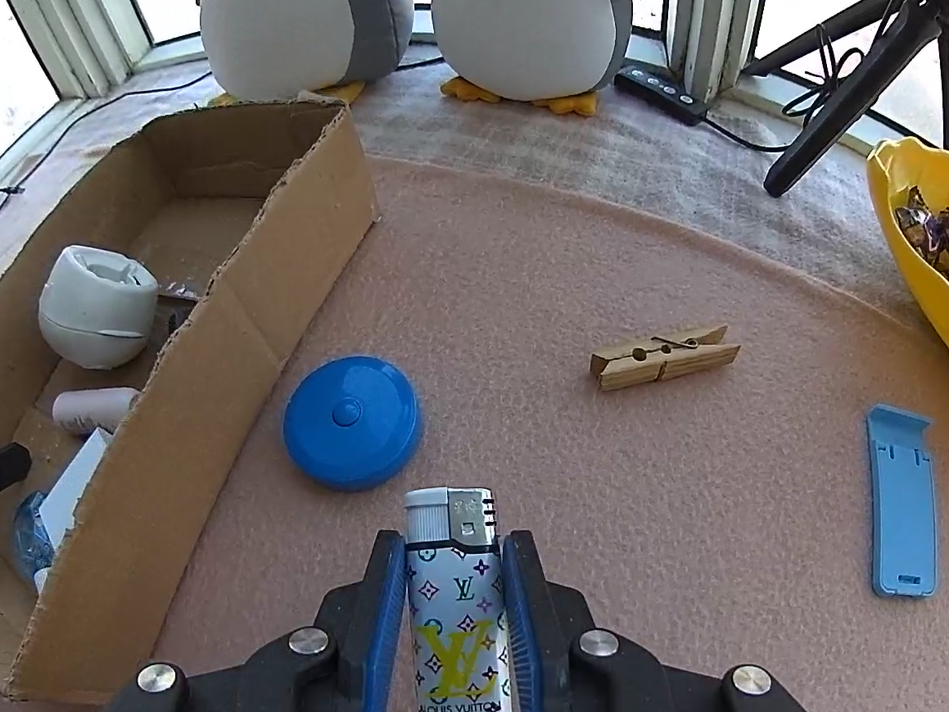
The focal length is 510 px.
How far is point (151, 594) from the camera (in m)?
0.14
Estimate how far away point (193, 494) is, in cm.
16.0
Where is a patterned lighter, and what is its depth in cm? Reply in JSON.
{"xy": [452, 550], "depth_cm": 10.8}
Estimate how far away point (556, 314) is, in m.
0.20
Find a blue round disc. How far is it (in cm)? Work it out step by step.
Position in the image: (352, 424)
Endpoints: (313, 478), (393, 366)
Size in the image = √((393 - 313)² + (478 - 366)²) = 138 px
Physical size ≈ 4.9 cm
Distance from the camera = focal length · physical size / size in the image = 510 · 4.9 / 138 = 18.1 cm
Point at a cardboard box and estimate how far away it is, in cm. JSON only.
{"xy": [247, 206], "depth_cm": 25.3}
